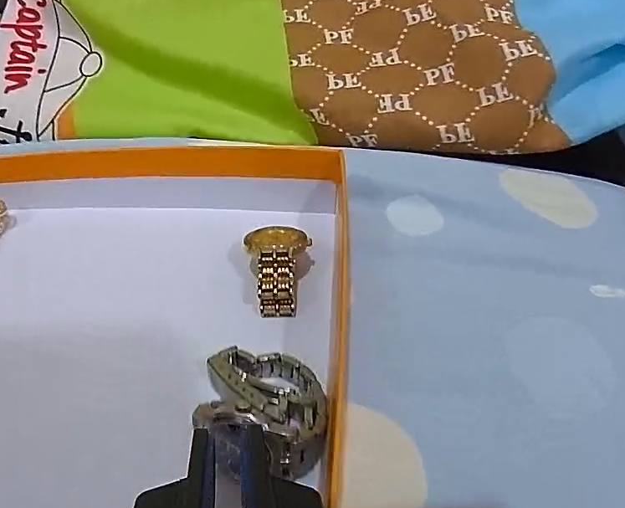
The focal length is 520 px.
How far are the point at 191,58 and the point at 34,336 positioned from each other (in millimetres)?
198

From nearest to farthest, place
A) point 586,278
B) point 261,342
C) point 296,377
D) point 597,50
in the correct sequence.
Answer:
point 296,377, point 261,342, point 586,278, point 597,50

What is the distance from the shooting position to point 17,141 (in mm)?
297

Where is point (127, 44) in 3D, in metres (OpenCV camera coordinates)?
(-0.112, -0.138, 0.299)

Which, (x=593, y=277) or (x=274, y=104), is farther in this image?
(x=274, y=104)

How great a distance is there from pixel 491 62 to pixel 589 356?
0.532 feet

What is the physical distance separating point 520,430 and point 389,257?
0.083m

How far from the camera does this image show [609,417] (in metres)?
0.147

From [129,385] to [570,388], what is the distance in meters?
0.147

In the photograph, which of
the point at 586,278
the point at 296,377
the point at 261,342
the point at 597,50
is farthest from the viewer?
the point at 597,50

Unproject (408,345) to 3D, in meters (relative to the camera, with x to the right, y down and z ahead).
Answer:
(0.032, 0.029, 0.168)

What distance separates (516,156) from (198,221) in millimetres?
178

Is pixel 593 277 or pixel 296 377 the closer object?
pixel 296 377

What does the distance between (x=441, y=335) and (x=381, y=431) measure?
4.3cm

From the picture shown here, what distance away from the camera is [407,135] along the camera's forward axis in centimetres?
26.9

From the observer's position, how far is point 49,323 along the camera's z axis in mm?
172

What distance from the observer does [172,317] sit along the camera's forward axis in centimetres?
17.5

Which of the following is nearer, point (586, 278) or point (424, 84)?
point (586, 278)

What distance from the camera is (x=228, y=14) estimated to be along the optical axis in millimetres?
294

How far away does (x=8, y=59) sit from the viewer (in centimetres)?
29.1

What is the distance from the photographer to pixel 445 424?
0.147 metres

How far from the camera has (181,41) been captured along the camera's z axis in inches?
11.58

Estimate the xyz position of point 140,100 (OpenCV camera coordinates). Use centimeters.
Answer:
(-10.4, -9.9, 30.5)
